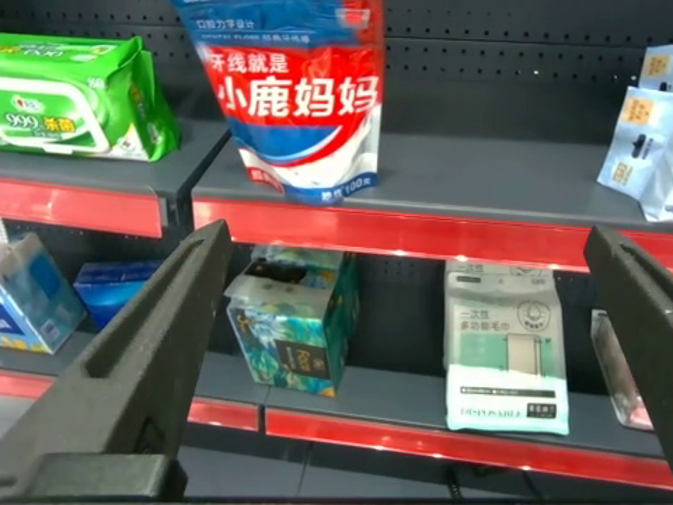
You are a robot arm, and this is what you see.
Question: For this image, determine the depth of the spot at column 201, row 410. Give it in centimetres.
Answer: 74.3

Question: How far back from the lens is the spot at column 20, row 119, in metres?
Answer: 0.487

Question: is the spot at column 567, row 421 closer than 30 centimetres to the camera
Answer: No

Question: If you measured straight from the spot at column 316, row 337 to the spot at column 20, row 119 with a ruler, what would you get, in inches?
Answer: 15.6

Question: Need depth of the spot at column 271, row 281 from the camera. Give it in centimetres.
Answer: 64.4

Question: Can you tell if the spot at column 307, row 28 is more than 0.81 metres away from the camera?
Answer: No

